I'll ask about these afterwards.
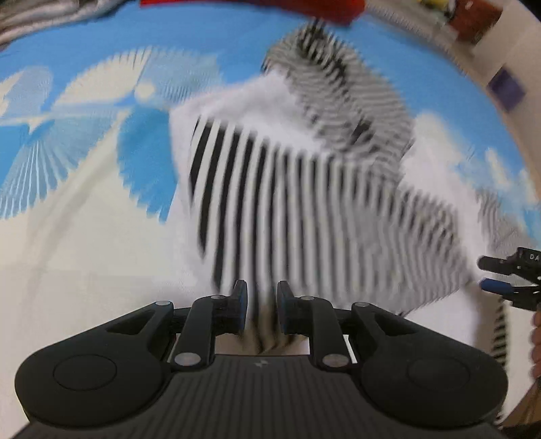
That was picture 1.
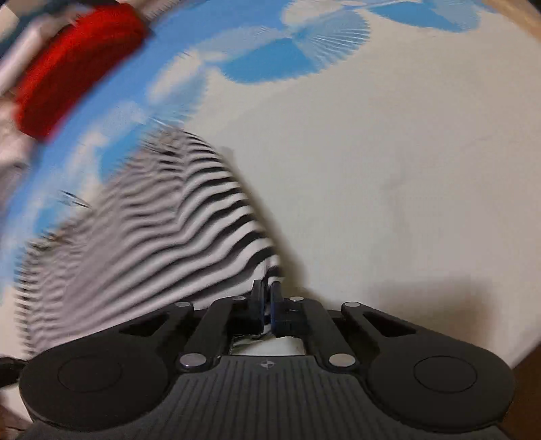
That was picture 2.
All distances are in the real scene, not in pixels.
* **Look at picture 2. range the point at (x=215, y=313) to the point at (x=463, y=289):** 18 centimetres
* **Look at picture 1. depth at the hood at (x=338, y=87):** 33 centimetres
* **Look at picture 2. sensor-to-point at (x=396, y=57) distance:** 25 centimetres
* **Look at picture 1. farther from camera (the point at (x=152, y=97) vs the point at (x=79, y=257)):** The point at (x=152, y=97)
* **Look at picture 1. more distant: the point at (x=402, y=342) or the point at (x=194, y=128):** The point at (x=194, y=128)
